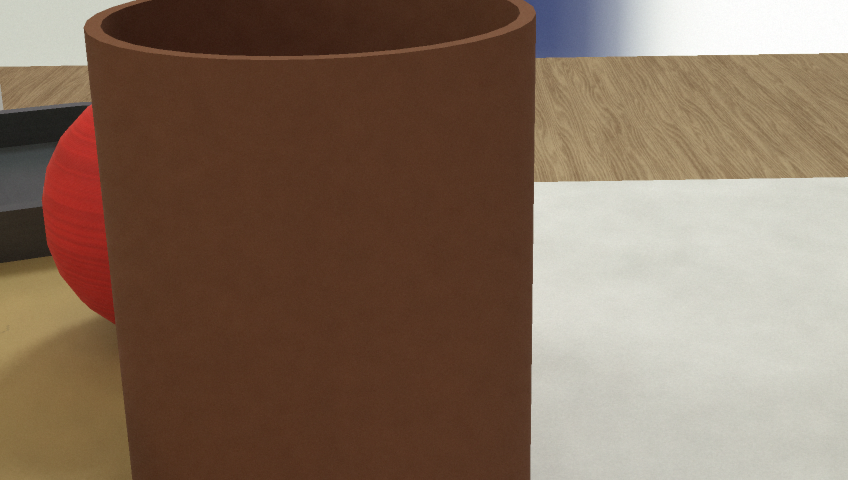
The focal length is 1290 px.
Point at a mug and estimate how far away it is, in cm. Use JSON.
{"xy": [320, 235], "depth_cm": 21.8}
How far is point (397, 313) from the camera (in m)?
0.226
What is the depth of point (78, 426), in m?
0.327
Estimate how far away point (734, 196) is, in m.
0.498
